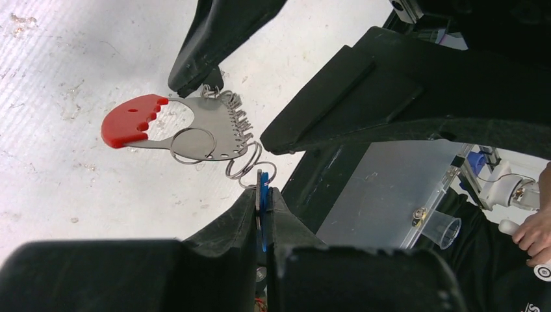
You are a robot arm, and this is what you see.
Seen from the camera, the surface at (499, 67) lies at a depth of 3 in.
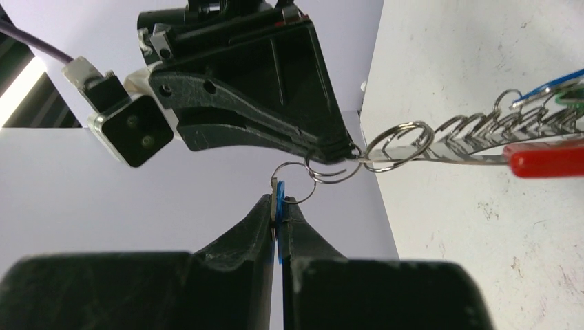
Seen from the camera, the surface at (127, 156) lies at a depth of 8 in.
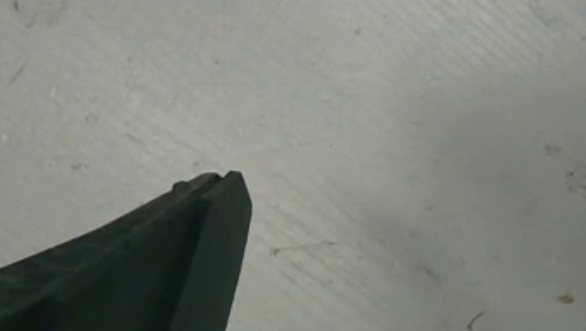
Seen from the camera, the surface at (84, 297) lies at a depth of 4 in.
